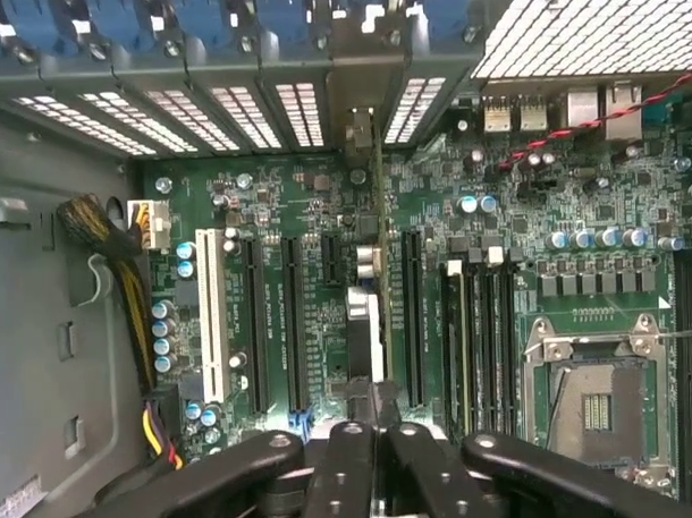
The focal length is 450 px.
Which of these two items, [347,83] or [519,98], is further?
[519,98]

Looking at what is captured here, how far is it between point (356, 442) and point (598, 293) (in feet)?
0.597

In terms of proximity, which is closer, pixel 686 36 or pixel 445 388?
pixel 686 36

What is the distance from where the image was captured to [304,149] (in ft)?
0.730

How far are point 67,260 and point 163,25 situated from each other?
107 millimetres

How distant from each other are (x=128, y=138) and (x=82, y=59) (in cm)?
6.8

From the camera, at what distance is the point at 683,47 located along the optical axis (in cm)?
17.0

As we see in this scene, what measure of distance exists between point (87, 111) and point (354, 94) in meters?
0.090

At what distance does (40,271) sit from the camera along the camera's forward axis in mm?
162

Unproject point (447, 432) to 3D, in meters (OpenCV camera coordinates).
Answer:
(0.053, 0.091, 0.231)

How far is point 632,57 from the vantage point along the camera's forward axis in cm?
17.7

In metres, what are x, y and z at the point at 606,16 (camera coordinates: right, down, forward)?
(0.086, -0.080, 0.145)

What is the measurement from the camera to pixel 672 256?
0.233 meters

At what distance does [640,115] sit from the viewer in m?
0.203

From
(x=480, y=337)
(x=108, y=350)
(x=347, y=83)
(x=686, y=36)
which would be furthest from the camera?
(x=480, y=337)

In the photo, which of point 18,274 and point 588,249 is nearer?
point 18,274

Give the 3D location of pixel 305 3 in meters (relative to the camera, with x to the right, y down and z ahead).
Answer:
(-0.010, -0.067, 0.116)

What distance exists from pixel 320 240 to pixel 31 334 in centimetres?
12.7

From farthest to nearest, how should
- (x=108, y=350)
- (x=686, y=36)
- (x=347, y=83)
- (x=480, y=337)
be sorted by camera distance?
(x=480, y=337) → (x=108, y=350) → (x=686, y=36) → (x=347, y=83)

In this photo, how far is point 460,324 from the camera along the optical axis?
226 mm

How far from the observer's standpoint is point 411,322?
23.1cm

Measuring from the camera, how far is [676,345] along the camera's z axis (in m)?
0.234

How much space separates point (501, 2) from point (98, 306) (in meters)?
0.196
